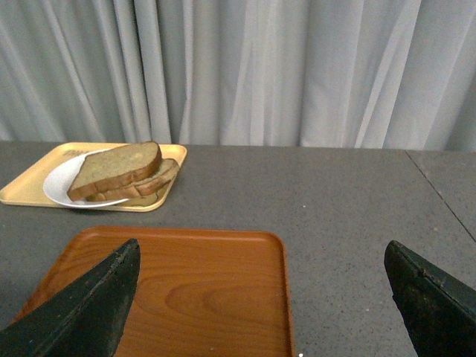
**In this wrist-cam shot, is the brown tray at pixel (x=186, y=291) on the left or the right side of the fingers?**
Left.

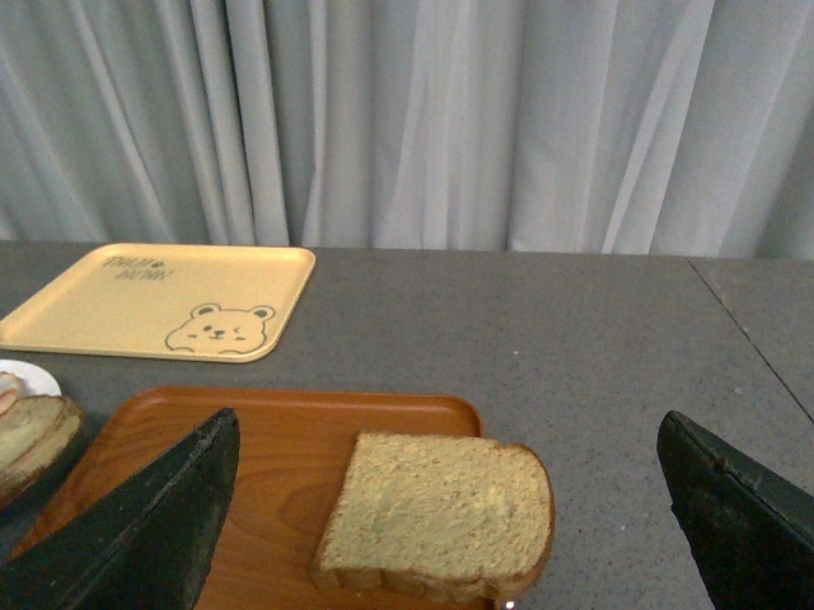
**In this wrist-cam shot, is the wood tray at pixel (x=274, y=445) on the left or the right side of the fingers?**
Left.

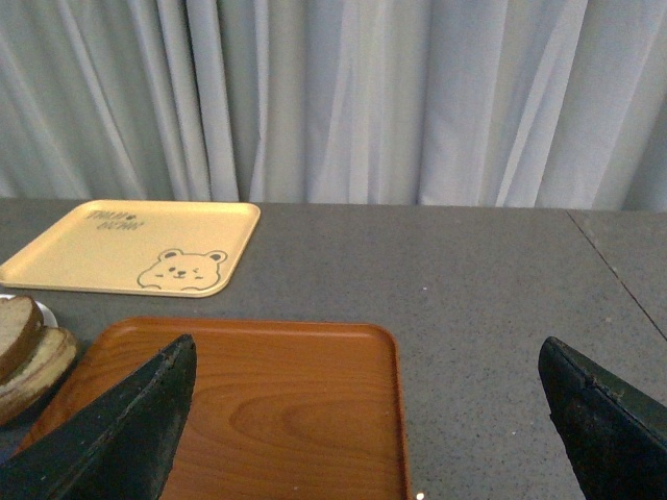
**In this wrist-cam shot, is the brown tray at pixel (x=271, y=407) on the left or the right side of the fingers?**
Left.

